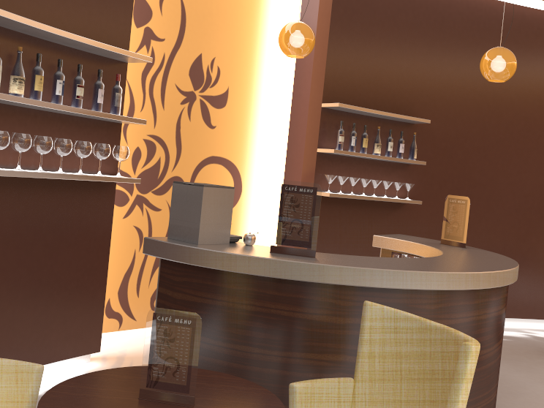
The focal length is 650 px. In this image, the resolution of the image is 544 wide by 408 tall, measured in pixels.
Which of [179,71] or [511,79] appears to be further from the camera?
[511,79]

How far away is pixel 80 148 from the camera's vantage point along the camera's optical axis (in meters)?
4.33

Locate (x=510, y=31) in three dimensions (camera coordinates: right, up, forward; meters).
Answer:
(2.79, 2.01, 7.41)

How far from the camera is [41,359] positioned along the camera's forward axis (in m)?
4.46

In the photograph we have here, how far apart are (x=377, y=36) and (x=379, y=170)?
1390 mm

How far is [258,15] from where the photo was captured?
6.66 metres

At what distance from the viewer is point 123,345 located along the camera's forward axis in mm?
5471

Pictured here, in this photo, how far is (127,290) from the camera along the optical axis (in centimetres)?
592

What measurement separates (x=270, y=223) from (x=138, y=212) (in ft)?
5.52

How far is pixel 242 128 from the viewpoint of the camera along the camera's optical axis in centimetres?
666

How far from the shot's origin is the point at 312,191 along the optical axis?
142 inches

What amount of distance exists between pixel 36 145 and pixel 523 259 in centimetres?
585

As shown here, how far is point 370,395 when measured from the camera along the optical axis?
9.32ft

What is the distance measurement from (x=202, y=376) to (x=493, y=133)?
5750 mm

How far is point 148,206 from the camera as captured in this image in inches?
235

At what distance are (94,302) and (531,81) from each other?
5.60m

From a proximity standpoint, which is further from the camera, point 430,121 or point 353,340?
point 430,121

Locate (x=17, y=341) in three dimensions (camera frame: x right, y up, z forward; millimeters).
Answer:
(-1630, -880, 4276)

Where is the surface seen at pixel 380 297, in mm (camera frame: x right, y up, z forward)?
(583, -504, 3464)

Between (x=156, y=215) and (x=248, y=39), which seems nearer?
(x=156, y=215)

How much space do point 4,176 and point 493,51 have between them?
12.5 feet

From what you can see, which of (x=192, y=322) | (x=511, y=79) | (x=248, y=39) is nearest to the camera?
(x=192, y=322)

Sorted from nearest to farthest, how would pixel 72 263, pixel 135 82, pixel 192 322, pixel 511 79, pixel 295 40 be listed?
pixel 192 322, pixel 72 263, pixel 295 40, pixel 135 82, pixel 511 79
